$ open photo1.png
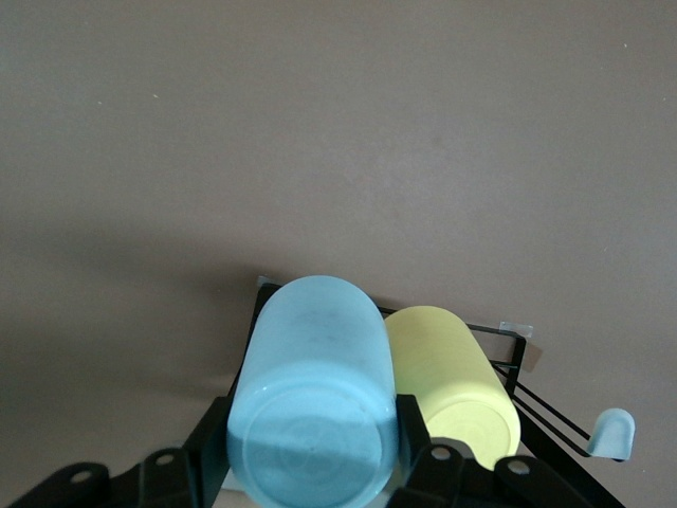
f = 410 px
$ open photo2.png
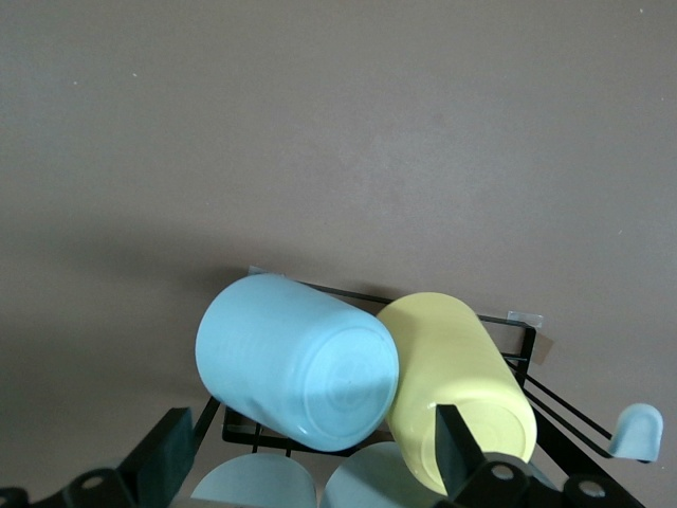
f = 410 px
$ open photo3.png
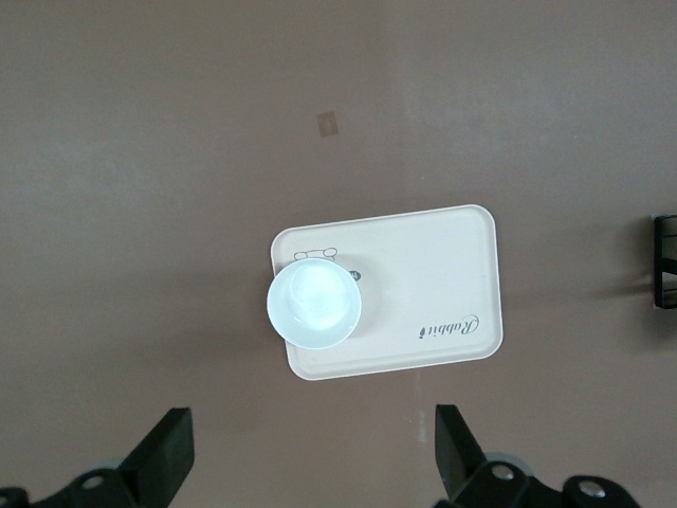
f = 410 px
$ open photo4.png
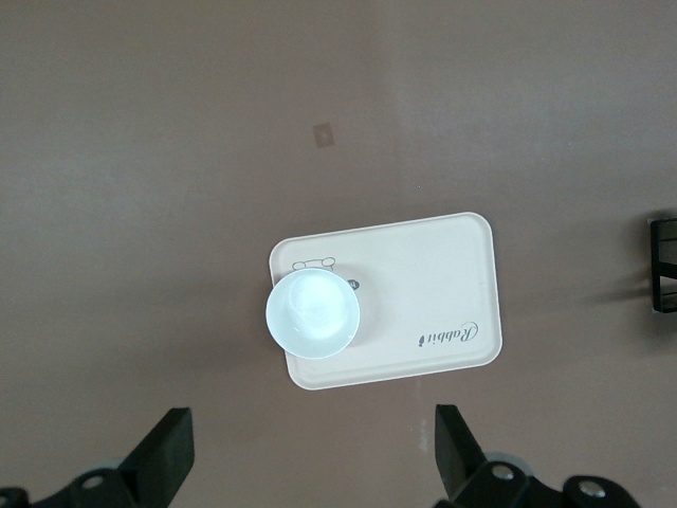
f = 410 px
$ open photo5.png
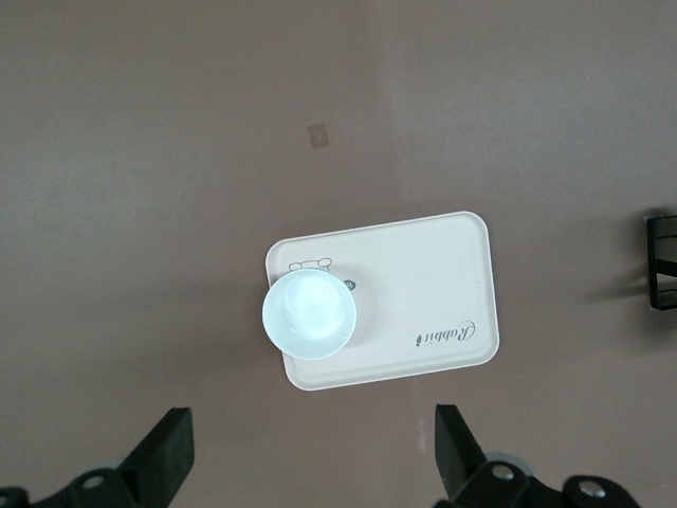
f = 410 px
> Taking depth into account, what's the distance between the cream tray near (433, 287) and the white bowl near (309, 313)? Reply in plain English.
The distance of the cream tray near (433, 287) from the white bowl near (309, 313) is about 0.177 m.
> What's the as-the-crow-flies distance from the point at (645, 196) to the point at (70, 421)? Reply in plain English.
The direct distance between the point at (645, 196) and the point at (70, 421) works out to 0.879 m.
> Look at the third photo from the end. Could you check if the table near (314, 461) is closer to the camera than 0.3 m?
No.
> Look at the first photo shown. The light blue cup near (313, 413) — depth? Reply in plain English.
From the lens, the light blue cup near (313, 413) is about 0.124 m away.
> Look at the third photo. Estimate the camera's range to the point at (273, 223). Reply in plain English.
The point at (273, 223) has a depth from the camera of 0.558 m.
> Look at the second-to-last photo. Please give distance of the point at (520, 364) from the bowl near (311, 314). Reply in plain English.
The distance separating the point at (520, 364) and the bowl near (311, 314) is roughly 0.310 m.
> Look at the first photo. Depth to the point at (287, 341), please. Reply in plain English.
The distance from the camera to the point at (287, 341) is 0.140 m.
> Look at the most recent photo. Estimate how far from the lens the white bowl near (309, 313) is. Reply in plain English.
The distance from the camera to the white bowl near (309, 313) is 0.561 m.
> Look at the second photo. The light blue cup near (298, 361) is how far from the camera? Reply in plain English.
The light blue cup near (298, 361) appears at a camera distance of 0.161 m.
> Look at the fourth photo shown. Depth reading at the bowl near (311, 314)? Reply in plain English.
The estimated depth of the bowl near (311, 314) from the camera is 0.562 m.
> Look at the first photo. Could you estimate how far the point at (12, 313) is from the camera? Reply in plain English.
The camera is separated from the point at (12, 313) by 0.314 m.
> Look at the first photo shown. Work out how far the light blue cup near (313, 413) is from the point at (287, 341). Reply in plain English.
Straight-line distance, the light blue cup near (313, 413) to the point at (287, 341): 0.026 m.
